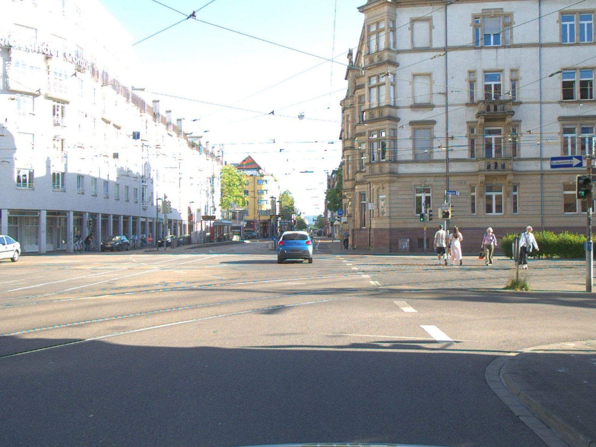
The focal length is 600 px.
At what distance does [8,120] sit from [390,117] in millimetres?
29835

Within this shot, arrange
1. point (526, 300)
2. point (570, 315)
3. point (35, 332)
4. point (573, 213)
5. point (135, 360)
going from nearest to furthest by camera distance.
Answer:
point (135, 360), point (35, 332), point (570, 315), point (526, 300), point (573, 213)

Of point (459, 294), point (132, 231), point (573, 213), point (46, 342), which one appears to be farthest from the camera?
point (132, 231)

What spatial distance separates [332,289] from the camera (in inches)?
630

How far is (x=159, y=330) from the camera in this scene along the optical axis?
952 centimetres

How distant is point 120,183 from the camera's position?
6553 cm

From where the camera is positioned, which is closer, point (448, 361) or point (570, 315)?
point (448, 361)

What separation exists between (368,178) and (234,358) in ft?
126

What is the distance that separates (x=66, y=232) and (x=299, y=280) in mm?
53232

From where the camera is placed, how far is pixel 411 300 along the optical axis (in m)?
13.2

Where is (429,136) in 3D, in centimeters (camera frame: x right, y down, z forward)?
(970, -614, 4413)

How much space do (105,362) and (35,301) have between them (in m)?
7.78

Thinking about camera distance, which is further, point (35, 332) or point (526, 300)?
point (526, 300)

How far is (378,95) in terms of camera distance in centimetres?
4462

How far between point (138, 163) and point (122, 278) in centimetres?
5322

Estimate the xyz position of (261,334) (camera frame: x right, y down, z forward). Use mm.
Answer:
(-539, 1575, 9013)

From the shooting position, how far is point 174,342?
845 cm

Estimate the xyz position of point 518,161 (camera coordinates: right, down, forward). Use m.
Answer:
(15.84, -4.28, 42.70)

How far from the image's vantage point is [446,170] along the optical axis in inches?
1722

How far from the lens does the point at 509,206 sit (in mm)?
42830

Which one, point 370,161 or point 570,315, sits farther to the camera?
point 370,161

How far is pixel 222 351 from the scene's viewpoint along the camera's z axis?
786 cm

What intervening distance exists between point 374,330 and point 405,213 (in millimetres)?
35492
